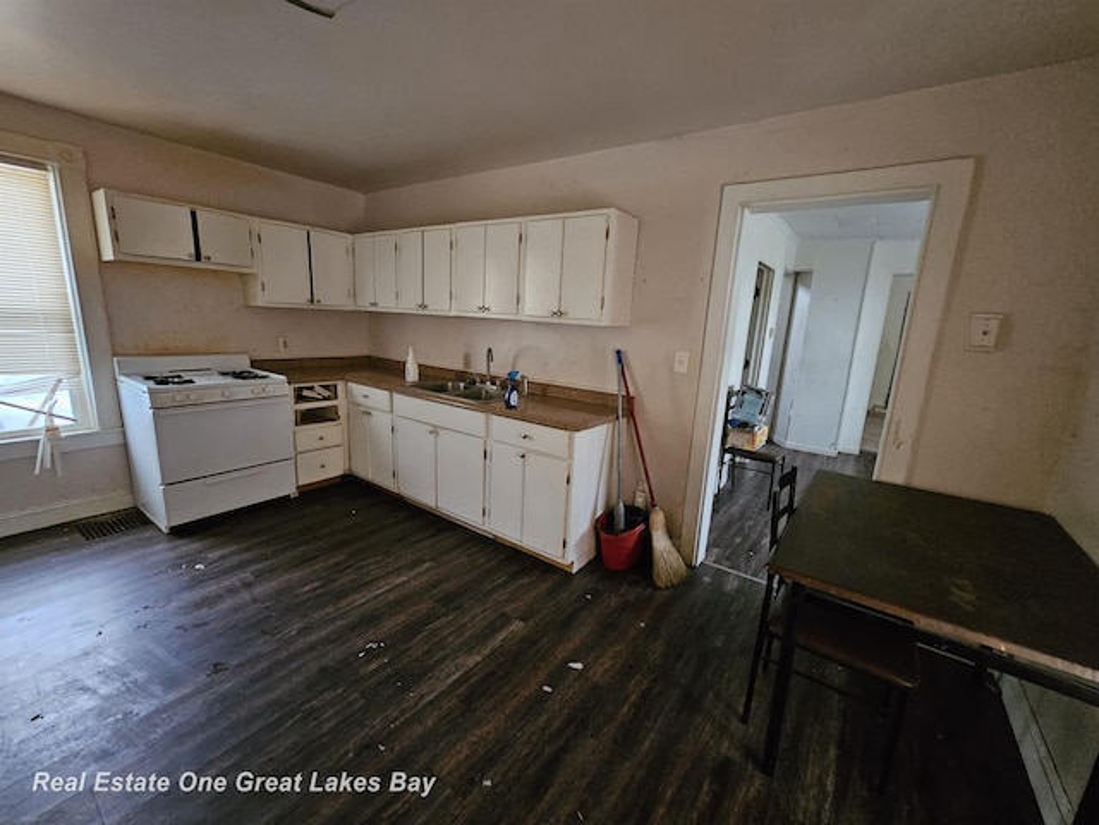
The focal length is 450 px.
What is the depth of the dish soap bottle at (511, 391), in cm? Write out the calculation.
Endpoints: (512, 370), (511, 409)
Physical span ≈ 24.1 cm
Span in the image = √((512 - 511)² + (409 - 370)²) = 39 px
Distance from the camera = focal length × physical span / span in the image = 450 × 24.1 / 39 = 278.1 cm
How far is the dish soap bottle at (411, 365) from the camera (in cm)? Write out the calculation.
Endpoints: (410, 347), (412, 383)
Physical span ≈ 29.7 cm
Span in the image = √((412 - 410)² + (383 - 347)²) = 36 px
Distance from the camera = focal length × physical span / span in the image = 450 × 29.7 / 36 = 371.2 cm
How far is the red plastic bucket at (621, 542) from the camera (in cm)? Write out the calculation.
Endpoints: (625, 505), (625, 571)
Physical span ≈ 39.7 cm
Span in the image = 571 - 505 = 66 px
Distance from the camera = focal length × physical span / span in the image = 450 × 39.7 / 66 = 270.7 cm
